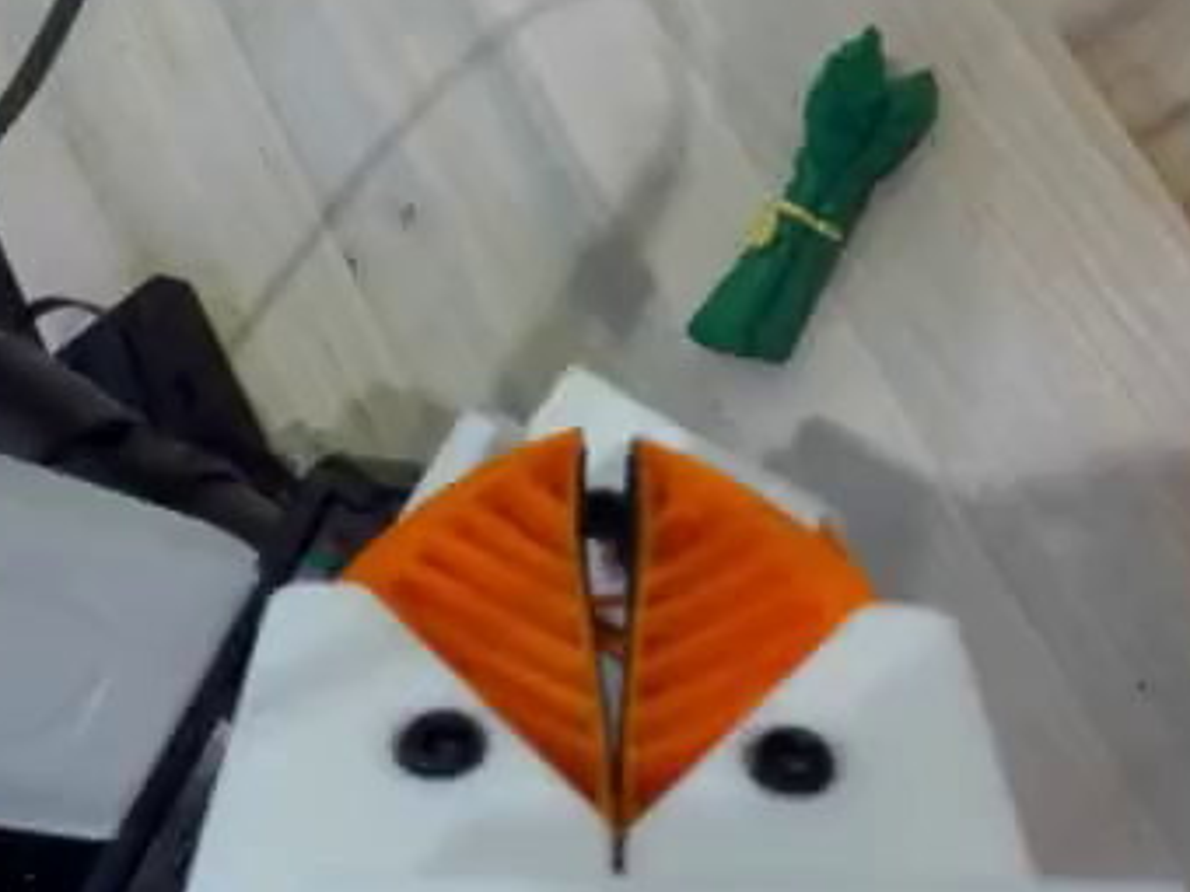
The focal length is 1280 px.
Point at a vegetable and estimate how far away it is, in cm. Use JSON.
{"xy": [824, 197], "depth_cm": 36.5}
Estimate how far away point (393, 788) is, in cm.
13.1
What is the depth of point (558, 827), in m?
0.125
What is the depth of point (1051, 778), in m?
0.354
